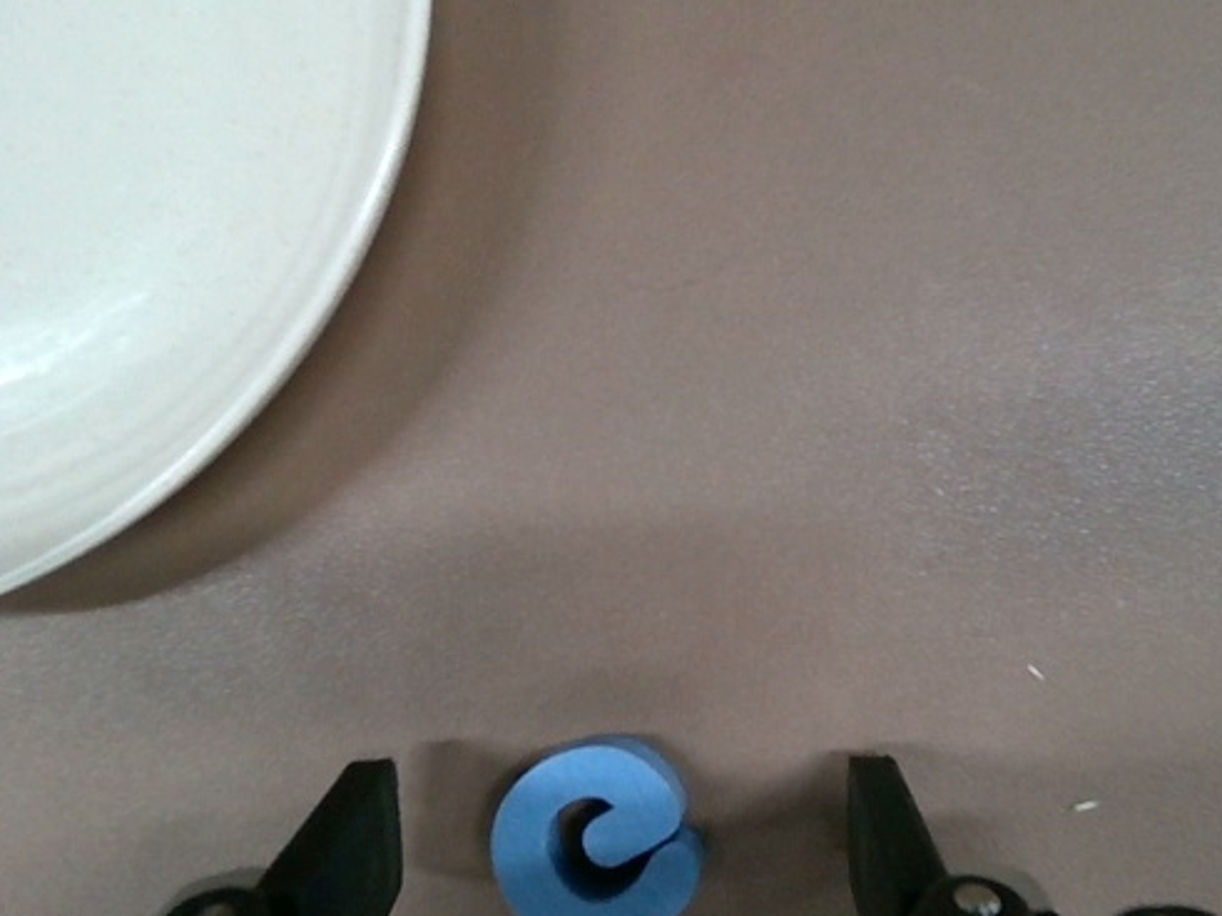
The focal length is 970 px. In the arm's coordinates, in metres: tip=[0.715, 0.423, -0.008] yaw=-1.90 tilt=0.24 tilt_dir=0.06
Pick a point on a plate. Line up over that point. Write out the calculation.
Plate: pixel (158, 38)
Spot straight below the gripper: (622, 790)
Offset right in the image ≈ -0.084 m
Offset up in the image ≈ 0.135 m
Image right, in the arm's axes = (cos(yaw), sin(yaw)) = (cos(-1.90), sin(-1.90)) = (-0.323, -0.946)
Image up, in the arm's axes = (-sin(yaw), cos(yaw)) = (0.946, -0.323)
Move = offset right · image right + offset up · image up = -0.084 · (-0.323, -0.946) + 0.135 · (0.946, -0.323) = (0.155, 0.036) m
Goal = tip + move = (0.715, 0.423) + (0.155, 0.036) = (0.870, 0.459) m
Distance to move = √(0.155² + 0.036²) = 0.159 m
Lined up before the move (within 0.02 m)? 0.159 ≥ 0.02, so no
